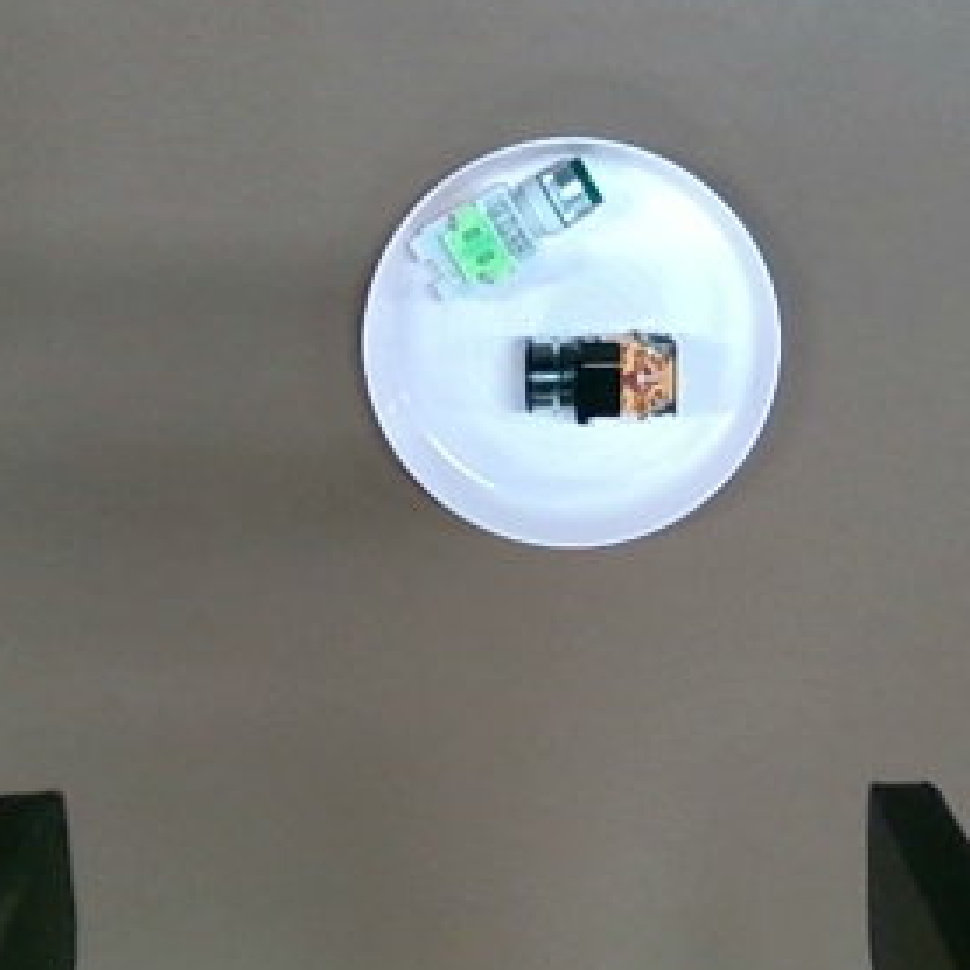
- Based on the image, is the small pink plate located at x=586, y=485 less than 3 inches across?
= no
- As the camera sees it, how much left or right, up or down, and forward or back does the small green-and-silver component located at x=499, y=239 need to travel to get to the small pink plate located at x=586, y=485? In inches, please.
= 1.5 right; 4.3 down; 1.8 forward
